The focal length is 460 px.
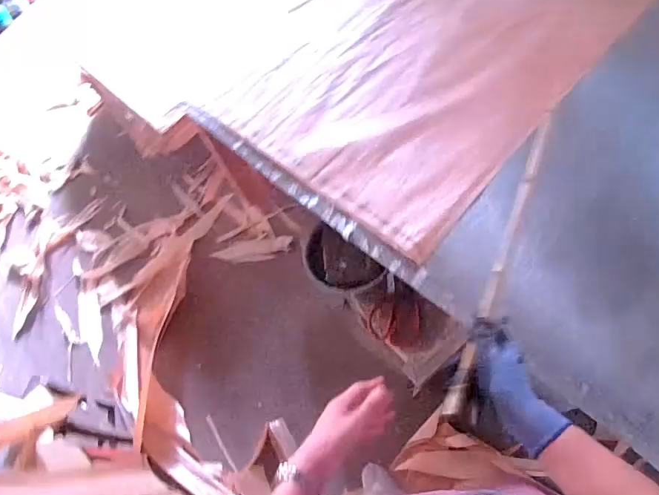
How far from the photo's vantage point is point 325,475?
0.458 m

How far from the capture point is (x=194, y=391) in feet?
4.729

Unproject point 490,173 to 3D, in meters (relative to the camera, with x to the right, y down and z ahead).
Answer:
(0.268, -0.130, 0.734)

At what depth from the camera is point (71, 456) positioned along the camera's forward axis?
0.862 meters

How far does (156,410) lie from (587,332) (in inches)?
52.71

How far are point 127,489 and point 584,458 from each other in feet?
3.143

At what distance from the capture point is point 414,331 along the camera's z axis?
0.832 m

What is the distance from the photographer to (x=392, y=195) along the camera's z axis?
0.765m

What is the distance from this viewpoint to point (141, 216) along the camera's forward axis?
182.7 centimetres

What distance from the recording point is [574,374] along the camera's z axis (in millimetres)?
573

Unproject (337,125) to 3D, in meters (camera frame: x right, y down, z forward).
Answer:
(0.009, -0.234, 0.859)

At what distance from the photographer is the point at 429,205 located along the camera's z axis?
736 mm

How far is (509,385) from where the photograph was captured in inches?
17.41

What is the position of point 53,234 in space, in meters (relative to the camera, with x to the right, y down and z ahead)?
(-1.258, -0.089, 1.782)
